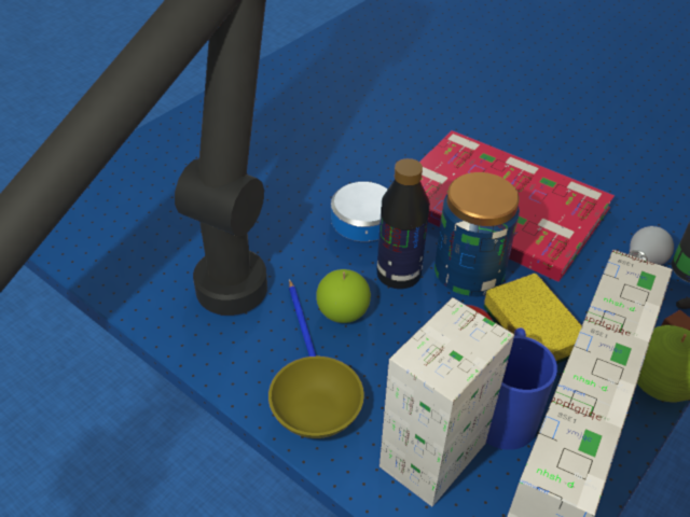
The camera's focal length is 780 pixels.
Could you check which is nearer to the camera, the bottle located at (403,227) or the box located at (442,399)? The box.
whether the spot at pixel (391,435) is farther from the viewer than the jar located at (477,233)
Return a boolean. False
Pick the farther one: the spot at pixel (378,374) or the book located at (542,203). The book located at (542,203).
Camera distance of the spot at pixel (413,179), in centimeters? Around 83.1 cm.
I want to know how far the spot at pixel (159,276) is from the camera. (Unit: centimeters) Around 94.3 cm.
From where this photo was taken, how far away is the spot at pixel (212,252), in centimeters? Around 85.1 cm.
